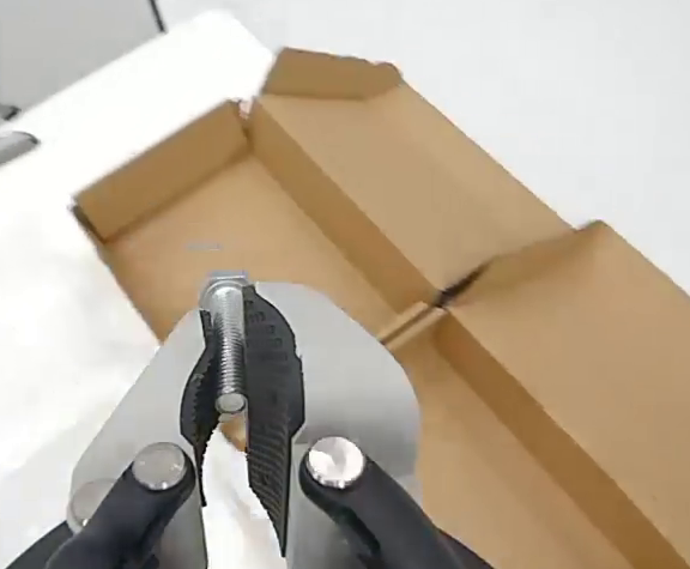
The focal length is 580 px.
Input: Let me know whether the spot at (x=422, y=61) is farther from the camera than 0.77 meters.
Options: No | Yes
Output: Yes
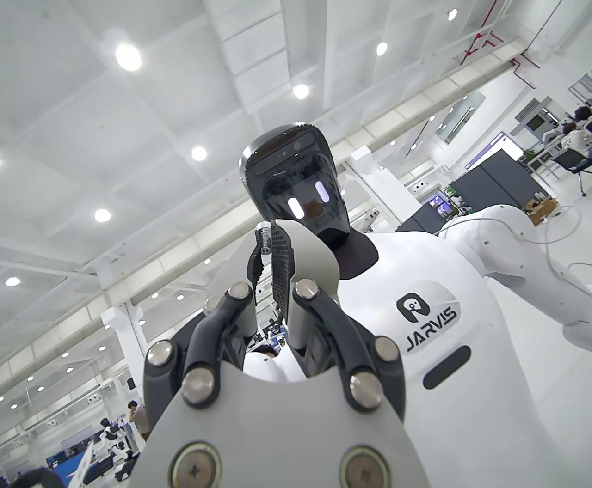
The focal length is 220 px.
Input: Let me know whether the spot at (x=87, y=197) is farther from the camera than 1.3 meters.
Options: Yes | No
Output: Yes
